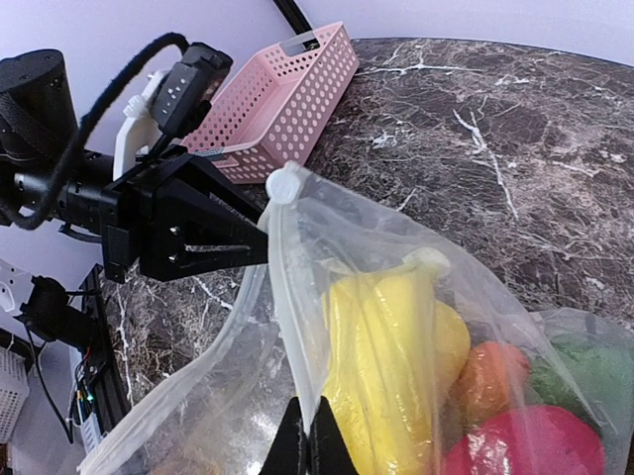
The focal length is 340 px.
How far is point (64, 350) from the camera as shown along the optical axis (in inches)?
20.96

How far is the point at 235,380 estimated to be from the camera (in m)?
0.304

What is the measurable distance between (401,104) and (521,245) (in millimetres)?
253

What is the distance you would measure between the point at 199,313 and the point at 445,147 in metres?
0.334

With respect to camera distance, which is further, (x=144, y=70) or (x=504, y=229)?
(x=144, y=70)

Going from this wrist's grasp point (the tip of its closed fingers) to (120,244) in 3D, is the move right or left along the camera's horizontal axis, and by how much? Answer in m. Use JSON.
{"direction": "left", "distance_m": 0.107}

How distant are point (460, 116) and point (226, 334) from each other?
0.352 meters

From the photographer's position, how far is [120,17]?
0.485 m

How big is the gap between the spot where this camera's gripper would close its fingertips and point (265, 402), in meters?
0.207

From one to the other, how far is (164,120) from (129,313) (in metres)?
0.408

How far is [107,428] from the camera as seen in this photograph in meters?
0.353

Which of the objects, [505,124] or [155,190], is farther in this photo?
[505,124]

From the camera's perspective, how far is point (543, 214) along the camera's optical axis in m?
0.235

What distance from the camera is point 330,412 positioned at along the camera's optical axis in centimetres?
8.0

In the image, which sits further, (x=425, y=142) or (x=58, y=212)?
(x=425, y=142)

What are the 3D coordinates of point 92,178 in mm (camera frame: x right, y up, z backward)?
(-138, 38, -185)

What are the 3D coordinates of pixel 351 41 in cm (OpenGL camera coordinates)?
(8.7, 39.6, -59.9)

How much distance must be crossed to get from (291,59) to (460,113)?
357mm

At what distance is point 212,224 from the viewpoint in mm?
188

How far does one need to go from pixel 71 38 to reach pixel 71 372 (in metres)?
0.614

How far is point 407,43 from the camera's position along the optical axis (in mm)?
490

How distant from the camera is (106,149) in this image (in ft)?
1.870

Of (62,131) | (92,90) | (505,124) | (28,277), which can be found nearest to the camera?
(62,131)

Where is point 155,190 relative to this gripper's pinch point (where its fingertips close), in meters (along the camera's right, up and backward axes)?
(-0.084, 0.078, -0.078)

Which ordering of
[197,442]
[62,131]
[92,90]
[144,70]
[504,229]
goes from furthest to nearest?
[144,70]
[92,90]
[197,442]
[504,229]
[62,131]

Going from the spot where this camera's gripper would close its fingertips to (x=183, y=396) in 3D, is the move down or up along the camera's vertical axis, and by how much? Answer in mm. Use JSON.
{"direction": "down", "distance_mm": 116}

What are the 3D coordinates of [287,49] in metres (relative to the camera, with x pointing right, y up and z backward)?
(-0.037, 0.345, -0.555)
